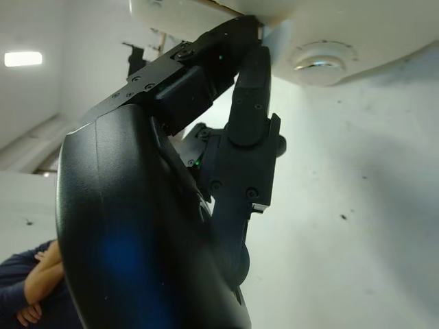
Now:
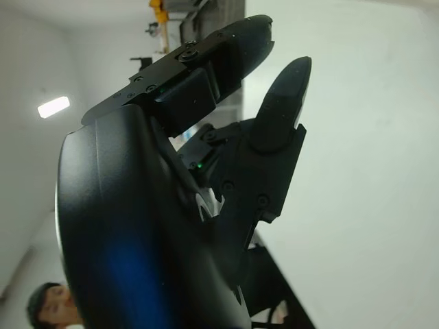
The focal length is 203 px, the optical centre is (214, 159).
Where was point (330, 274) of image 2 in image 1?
out of view
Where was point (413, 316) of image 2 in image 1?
out of view
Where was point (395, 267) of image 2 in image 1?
out of view
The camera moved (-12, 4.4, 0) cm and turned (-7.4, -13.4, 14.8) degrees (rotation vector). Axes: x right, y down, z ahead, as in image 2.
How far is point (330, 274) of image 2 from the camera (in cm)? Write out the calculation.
In image 1: out of view, so can't triangulate
Depth by eye ≈ 36.1 cm
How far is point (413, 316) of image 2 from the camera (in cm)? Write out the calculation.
In image 1: out of view, so can't triangulate
Depth by eye ≈ 22.2 cm
